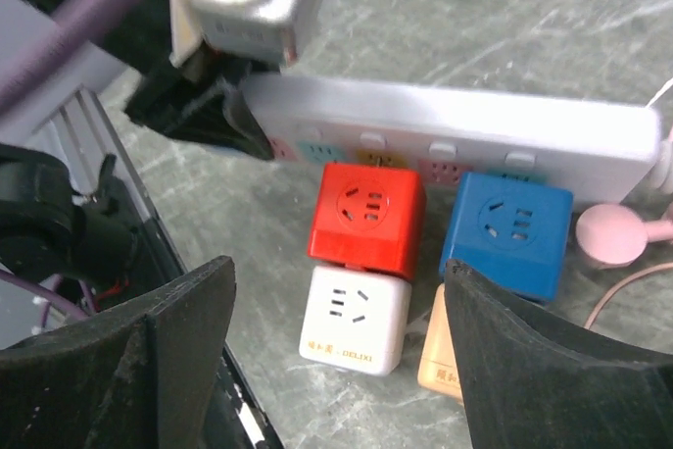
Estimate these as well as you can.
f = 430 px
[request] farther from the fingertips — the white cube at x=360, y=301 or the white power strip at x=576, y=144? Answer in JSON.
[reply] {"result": "white power strip"}
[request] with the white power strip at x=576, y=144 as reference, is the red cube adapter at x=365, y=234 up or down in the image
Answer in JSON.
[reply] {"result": "down"}
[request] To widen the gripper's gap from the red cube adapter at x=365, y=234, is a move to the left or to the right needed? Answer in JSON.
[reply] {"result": "left"}
